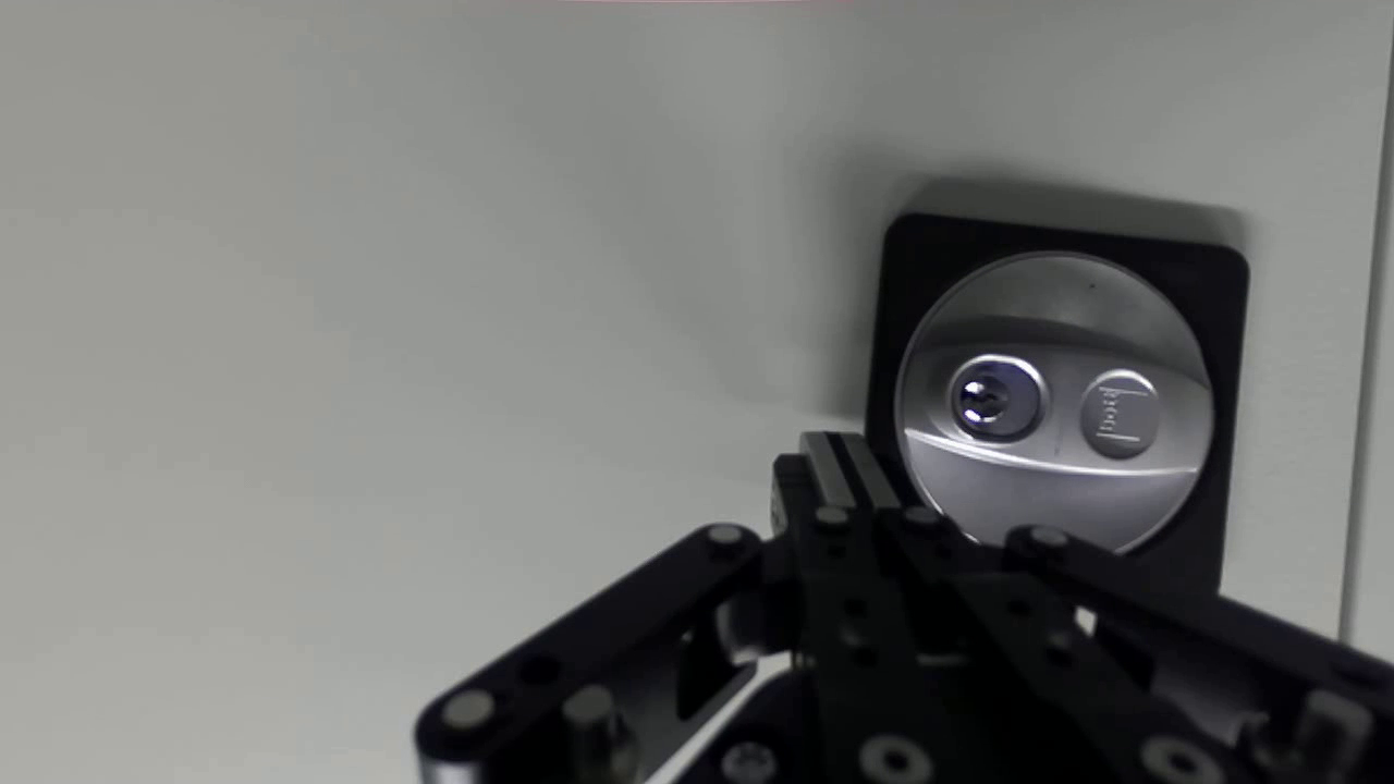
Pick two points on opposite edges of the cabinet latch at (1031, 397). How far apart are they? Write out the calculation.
Physical span ≈ 8.7 cm
Endpoints: (871, 380), (1234, 419)
Span in pixels = √((1234 − 871)² + (419 − 380)²) = 365 px
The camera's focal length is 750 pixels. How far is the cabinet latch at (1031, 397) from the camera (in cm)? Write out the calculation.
Depth = focal length × physical span ÷ span in pixels = 750 × 8.7 ÷ 365 = 17.9 cm
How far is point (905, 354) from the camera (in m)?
0.182
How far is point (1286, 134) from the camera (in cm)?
18.4
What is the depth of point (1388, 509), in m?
0.185
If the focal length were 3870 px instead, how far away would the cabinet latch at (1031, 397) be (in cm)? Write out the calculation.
Depth = focal length × physical span ÷ span in pixels = 3870 × 8.7 ÷ 365 = 92.2 cm
